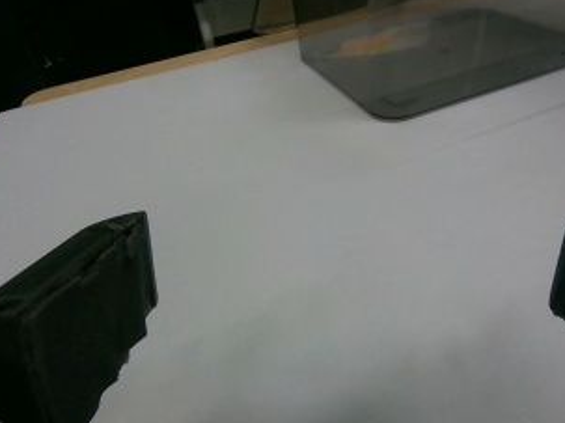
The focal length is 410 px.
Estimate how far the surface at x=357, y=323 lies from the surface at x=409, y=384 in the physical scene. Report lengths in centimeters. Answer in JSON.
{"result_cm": 3.2}
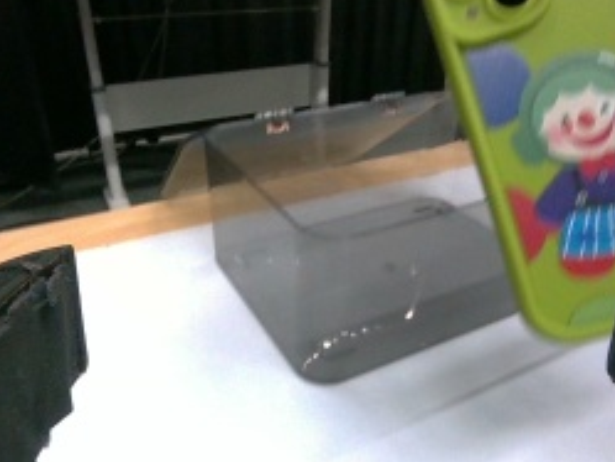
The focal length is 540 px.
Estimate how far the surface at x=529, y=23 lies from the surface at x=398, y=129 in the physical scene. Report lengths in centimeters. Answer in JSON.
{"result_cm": 26.5}
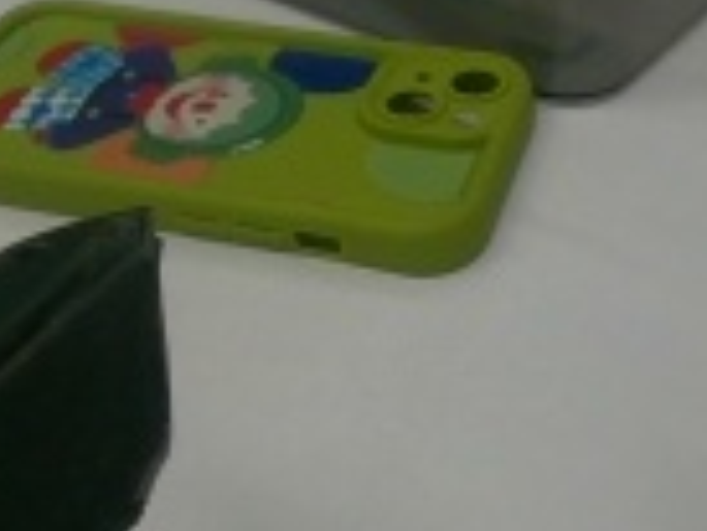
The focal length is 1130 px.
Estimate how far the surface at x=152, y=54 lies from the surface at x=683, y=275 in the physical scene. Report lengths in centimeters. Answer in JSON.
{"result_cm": 15.3}
